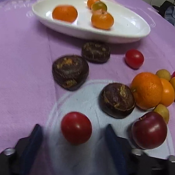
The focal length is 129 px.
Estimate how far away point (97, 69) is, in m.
0.175
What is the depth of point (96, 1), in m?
0.268
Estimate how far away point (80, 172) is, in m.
0.105
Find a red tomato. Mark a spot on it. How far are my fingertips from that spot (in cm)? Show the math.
Where the fingertips would meet: at (72, 128), depth: about 13.1 cm
Red tomato: at (76, 128), depth: about 10.6 cm
Forward = object depth - fingertip depth = 10.6 - 13.1 = -2.5 cm
Right of the fingertips: about 0.3 cm
Down from the fingertips: about -0.7 cm
Straight-line distance = sqrt(forward^2 + right^2 + down^2) = sqrt((-2.5)^2 + 0.3^2 + (-0.7)^2) = 2.6 cm
